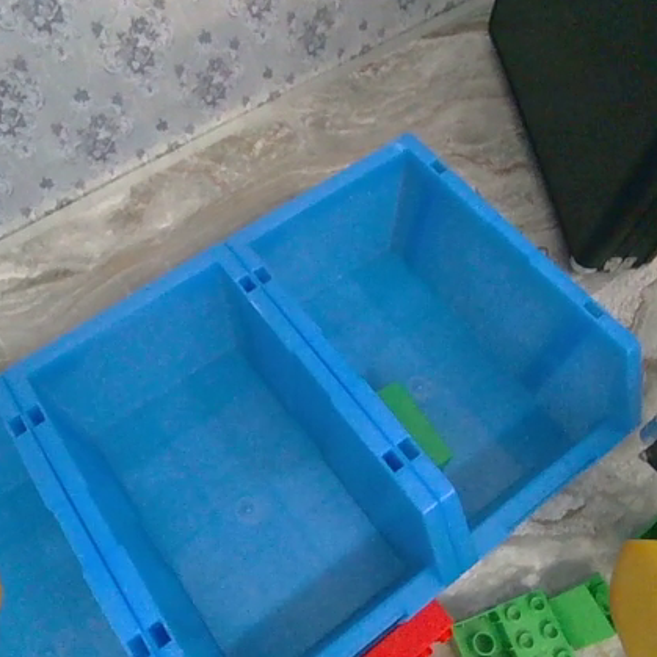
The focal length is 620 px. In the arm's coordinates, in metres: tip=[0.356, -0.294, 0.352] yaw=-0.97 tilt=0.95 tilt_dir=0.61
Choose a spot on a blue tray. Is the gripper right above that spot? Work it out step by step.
Blue tray: at (519, 284)
Spot straight below the gripper: (309, 655)
Error right in the image ≈ 0.137 m
Error up in the image ≈ 0.213 m
Image right, in the arm's axes = (cos(yaw), sin(yaw)) = (cos(-0.97), sin(-0.97)) = (0.565, -0.825)
Image up, in the arm's axes = (-sin(yaw), cos(yaw)) = (0.825, 0.565)
Move = error right · image right + error up · image up = 0.137 · (0.565, -0.825) + 0.213 · (0.825, 0.565) = (0.253, 0.007) m
New position = tip + move = (0.356, -0.294) + (0.253, 0.007) = (0.609, -0.287) m
Length of the move = √(0.253² + 0.007²) = 0.253 m
Lined up (within 0.02 m)? 0.253 ≥ 0.02, so no
